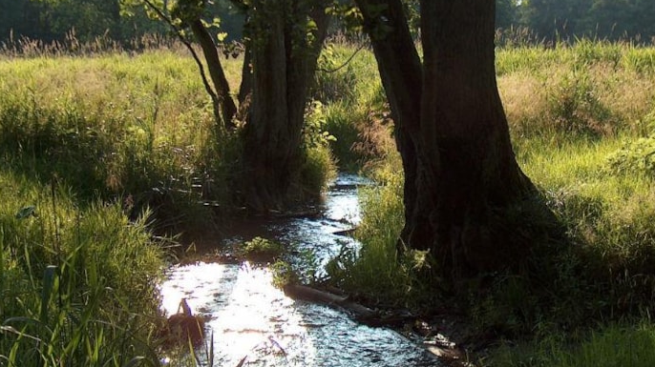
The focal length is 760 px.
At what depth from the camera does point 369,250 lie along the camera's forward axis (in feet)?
23.5

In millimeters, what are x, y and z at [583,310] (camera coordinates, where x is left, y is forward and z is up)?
(-1903, 5543, -942)

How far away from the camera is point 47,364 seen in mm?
2724

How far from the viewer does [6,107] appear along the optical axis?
31.3ft

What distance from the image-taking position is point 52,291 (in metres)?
3.05

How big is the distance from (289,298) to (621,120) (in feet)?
22.4

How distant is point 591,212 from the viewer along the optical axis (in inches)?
255

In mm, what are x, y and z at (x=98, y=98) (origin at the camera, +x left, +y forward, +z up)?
(3119, 10581, 1157)

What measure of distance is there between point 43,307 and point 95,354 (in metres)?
0.25

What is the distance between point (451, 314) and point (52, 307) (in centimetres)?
356

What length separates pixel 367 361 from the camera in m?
5.31

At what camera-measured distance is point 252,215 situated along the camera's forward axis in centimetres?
976

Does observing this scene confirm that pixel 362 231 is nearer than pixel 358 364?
No

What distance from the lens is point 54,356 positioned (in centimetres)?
298

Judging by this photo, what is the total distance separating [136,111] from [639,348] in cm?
791

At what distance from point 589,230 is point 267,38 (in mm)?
4723

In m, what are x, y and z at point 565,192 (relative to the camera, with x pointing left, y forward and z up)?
(-2.18, 6.87, -0.08)

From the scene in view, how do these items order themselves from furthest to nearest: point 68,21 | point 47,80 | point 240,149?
point 68,21 > point 47,80 > point 240,149

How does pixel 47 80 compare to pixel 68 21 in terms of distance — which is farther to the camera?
pixel 68 21

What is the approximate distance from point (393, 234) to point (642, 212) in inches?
97.6

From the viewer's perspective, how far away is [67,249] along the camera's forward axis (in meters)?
5.54

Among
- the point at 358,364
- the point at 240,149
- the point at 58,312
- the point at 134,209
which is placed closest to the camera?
the point at 58,312

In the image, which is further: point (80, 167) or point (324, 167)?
point (324, 167)
